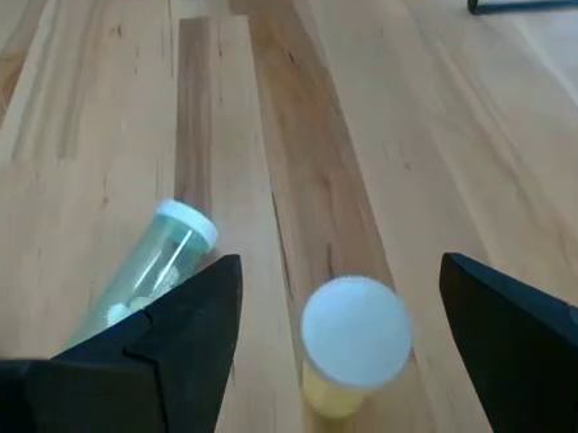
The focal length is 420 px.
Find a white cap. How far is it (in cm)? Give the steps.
Pixel: (356, 329)
Opposite edges: (356, 276), (356, 387)
Size in the image = 387 − 276 = 111 px
True size ≈ 2.6 cm
Depth = focal length × true size / size in the image = 420 × 2.6 / 111 = 9.8 cm
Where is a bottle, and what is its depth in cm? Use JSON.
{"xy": [178, 237], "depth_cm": 15.9}
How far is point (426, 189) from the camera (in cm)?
20.1
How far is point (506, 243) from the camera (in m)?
0.185
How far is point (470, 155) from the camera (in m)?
0.215
